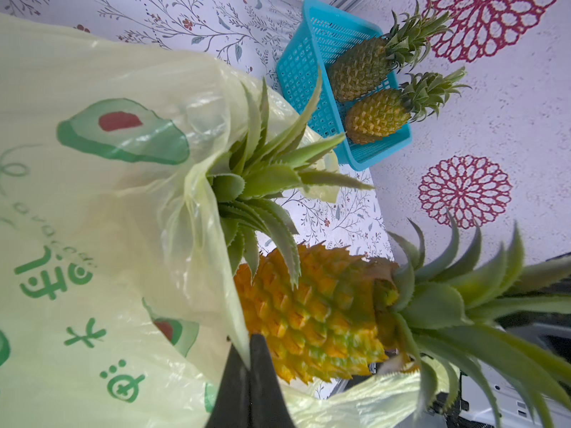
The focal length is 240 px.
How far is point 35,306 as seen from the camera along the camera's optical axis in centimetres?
15.9

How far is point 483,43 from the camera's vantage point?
0.545 m

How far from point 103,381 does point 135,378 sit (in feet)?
0.079

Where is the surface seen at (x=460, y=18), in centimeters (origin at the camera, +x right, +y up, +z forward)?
(36.0, 38.5, 55.0)

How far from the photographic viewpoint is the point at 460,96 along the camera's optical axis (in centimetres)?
59.2

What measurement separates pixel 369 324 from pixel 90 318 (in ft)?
0.690

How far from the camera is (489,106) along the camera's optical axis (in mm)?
571

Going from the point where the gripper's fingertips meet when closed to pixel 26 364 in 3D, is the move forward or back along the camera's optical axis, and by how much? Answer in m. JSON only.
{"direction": "forward", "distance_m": 0.060}

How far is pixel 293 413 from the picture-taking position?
212 millimetres

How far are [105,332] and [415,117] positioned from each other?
1.957 ft

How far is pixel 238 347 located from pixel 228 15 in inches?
17.89

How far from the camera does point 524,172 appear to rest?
57.3cm

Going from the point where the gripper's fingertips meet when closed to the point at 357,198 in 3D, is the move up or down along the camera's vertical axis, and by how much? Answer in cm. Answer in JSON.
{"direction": "up", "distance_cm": 8.5}

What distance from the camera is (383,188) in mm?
758

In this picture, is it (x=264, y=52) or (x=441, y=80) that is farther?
(x=441, y=80)

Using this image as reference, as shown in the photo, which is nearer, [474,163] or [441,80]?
[441,80]

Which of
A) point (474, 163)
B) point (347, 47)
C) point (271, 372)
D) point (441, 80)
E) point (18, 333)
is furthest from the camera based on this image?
point (474, 163)

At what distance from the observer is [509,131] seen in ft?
1.861

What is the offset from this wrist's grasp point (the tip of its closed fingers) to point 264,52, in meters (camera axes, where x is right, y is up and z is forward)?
(-0.027, 0.317, 0.323)

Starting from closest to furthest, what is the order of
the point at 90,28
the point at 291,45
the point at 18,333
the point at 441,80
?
1. the point at 18,333
2. the point at 90,28
3. the point at 291,45
4. the point at 441,80

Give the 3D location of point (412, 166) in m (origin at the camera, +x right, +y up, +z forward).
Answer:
(0.335, 0.122, 0.693)

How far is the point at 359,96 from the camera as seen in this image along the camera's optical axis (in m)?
0.571

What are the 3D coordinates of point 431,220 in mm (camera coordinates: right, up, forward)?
(391, -17, 709)

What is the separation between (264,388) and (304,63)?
1.391 ft

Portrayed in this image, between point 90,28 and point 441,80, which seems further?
point 441,80

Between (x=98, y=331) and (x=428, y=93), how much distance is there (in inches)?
24.09

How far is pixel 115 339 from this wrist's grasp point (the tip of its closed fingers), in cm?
16.7
